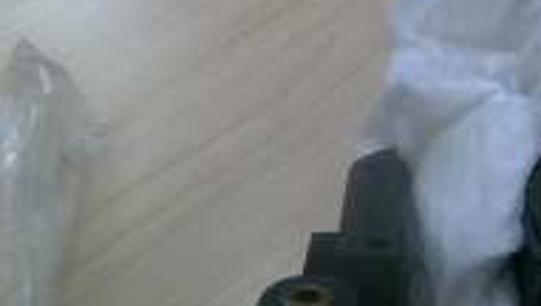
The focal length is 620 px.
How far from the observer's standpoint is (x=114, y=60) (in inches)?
10.91

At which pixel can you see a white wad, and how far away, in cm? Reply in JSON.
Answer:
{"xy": [485, 106], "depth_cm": 9.0}

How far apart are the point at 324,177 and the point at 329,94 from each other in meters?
0.041

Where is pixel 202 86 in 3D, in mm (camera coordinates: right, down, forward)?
(-27, -28, 266)

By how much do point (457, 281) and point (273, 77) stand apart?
0.193m

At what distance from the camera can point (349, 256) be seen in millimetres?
75

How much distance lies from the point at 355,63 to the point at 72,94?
4.44 inches

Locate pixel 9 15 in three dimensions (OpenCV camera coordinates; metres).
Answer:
(-0.111, -0.060, 0.296)

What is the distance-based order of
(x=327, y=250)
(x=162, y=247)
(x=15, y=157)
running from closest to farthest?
1. (x=327, y=250)
2. (x=15, y=157)
3. (x=162, y=247)

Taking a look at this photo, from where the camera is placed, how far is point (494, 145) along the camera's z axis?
0.087 m

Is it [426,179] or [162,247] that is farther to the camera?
[162,247]

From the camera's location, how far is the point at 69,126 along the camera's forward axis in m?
0.239

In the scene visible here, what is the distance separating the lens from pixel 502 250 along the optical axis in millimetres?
81

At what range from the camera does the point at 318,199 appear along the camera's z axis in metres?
0.230

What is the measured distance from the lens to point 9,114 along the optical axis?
0.694ft

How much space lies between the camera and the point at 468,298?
8.3 centimetres

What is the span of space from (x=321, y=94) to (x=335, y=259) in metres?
0.188

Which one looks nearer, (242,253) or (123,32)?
(242,253)
